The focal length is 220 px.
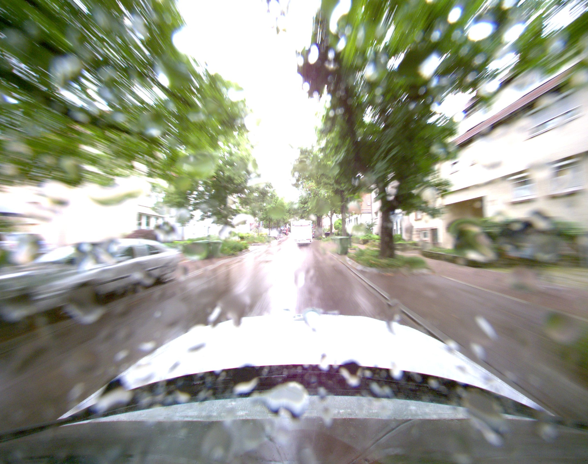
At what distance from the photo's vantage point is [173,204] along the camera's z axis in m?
14.8

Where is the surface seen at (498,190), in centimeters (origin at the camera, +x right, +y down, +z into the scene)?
(1051, -209, 1153)

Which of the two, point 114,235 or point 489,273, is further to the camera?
point 114,235

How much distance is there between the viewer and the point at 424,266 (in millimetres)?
7362

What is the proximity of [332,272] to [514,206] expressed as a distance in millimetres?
9997

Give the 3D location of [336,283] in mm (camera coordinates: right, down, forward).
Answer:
(1110, 1493, 6295)

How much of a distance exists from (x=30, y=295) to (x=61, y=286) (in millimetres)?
361

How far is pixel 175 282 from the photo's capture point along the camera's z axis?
703 centimetres

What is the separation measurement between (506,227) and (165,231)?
60.4ft

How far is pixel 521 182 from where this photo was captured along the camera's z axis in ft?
35.3

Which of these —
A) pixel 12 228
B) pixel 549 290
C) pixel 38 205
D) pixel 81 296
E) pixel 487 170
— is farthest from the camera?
pixel 38 205

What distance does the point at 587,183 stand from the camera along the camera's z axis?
806 centimetres

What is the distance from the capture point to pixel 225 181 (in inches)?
583

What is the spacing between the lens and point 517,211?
34.6 feet

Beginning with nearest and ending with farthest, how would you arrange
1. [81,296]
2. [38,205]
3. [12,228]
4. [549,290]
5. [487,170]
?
[81,296] < [549,290] < [12,228] < [487,170] < [38,205]

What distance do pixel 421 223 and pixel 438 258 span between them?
8779 millimetres

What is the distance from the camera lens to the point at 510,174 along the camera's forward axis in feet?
35.6

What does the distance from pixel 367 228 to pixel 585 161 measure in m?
18.5

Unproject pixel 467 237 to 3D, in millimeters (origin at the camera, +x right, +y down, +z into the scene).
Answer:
(7075, 292, 9171)

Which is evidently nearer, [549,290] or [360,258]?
[549,290]

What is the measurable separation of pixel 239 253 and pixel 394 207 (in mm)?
10726

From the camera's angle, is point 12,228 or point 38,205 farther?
point 38,205

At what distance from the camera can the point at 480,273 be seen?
22.7 ft
